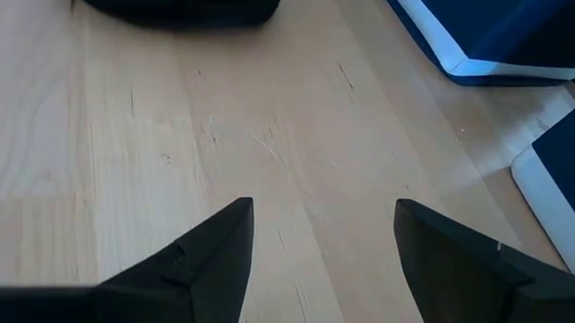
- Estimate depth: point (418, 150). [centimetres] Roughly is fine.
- approximately 24 cm
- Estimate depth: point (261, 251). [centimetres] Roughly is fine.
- approximately 16 cm
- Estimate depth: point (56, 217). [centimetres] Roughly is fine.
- approximately 14 cm
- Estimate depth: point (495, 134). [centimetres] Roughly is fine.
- approximately 28 cm
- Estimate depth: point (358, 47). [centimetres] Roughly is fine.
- approximately 28 cm
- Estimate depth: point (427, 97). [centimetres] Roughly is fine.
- approximately 28 cm
